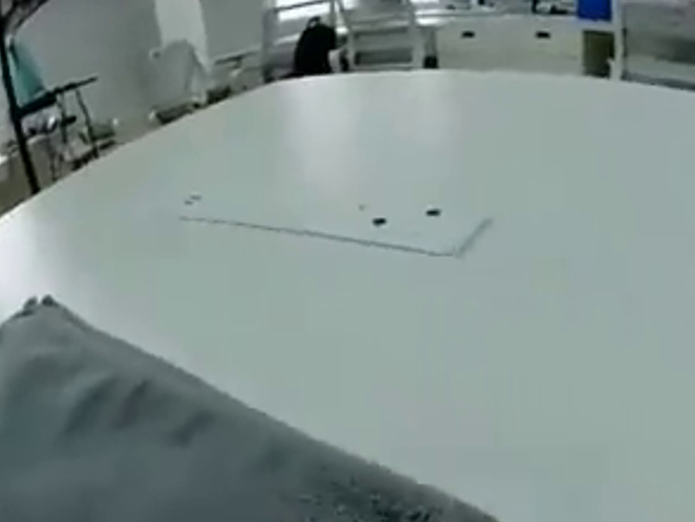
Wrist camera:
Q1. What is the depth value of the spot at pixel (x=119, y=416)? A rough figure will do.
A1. 18 cm

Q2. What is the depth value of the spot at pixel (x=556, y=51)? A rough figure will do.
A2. 216 cm

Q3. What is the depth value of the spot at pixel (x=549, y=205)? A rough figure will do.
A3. 29 cm

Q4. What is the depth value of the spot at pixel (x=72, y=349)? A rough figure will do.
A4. 24 cm

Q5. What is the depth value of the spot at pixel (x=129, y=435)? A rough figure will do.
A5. 17 cm

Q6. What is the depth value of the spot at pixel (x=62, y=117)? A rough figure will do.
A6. 203 cm

